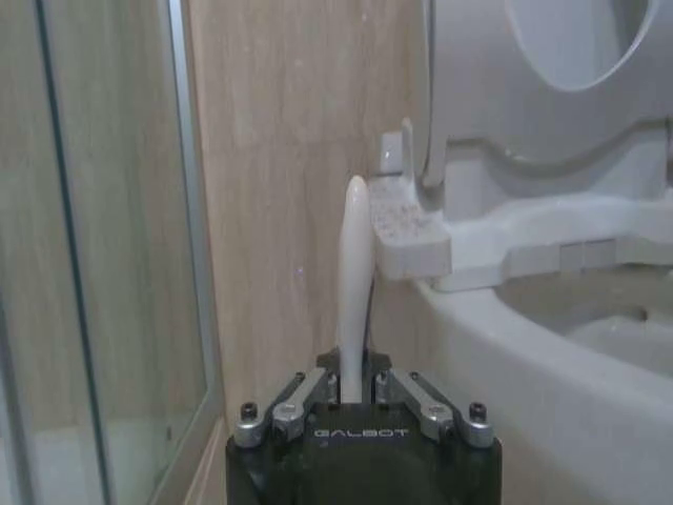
The spot at pixel (428, 25) is how far from the camera?
Answer: 15.8 inches
So how far is the spot at pixel (294, 338) from the spot at pixel (428, 25)?
Answer: 20.2 inches
How far into the scene is the spot at pixel (179, 257), counting from the camera?
Answer: 26.5 inches
what depth is the spot at pixel (553, 155) at
Answer: 18.2 inches
I'd like the distance from the camera to the spot at pixel (487, 135).
Answer: 16.9 inches
If you stretched a string from the spot at pixel (441, 208) straight to the spot at pixel (179, 257), how long would it be?
Answer: 19.9 inches
